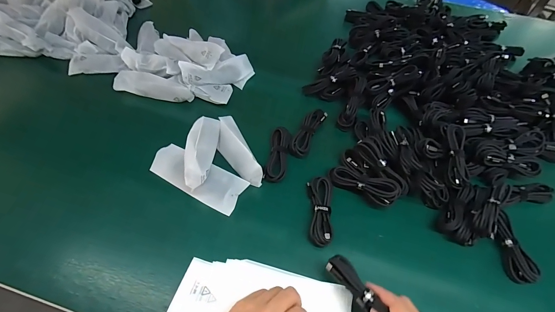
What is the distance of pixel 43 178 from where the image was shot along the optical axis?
693 millimetres

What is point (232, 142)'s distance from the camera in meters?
0.472

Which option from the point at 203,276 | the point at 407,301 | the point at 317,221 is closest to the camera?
the point at 407,301

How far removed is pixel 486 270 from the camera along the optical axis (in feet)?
1.318

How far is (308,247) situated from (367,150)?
18.8cm

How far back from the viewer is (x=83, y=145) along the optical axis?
2.461ft

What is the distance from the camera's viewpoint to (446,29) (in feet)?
2.269

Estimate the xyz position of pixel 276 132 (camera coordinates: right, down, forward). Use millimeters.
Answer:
(-2, -44, 515)

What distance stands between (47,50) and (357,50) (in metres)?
0.686

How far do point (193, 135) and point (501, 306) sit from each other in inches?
20.85

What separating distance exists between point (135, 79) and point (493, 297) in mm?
702

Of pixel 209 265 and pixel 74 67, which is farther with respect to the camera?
pixel 74 67

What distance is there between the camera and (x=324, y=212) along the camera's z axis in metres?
0.422

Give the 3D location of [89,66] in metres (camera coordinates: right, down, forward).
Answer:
(-0.399, -0.191, 0.584)

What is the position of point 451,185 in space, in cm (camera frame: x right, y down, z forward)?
(28.4, 4.8, 44.7)

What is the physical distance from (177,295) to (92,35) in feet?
1.879

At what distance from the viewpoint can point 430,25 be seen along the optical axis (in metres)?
0.752

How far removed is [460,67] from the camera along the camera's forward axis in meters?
0.603

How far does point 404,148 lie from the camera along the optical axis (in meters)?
0.455

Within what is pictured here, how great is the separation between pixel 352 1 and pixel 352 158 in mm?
884

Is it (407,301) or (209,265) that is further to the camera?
(209,265)

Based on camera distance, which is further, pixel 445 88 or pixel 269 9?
pixel 269 9

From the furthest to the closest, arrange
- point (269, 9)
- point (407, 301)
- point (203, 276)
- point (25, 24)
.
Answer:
point (269, 9) → point (25, 24) → point (203, 276) → point (407, 301)
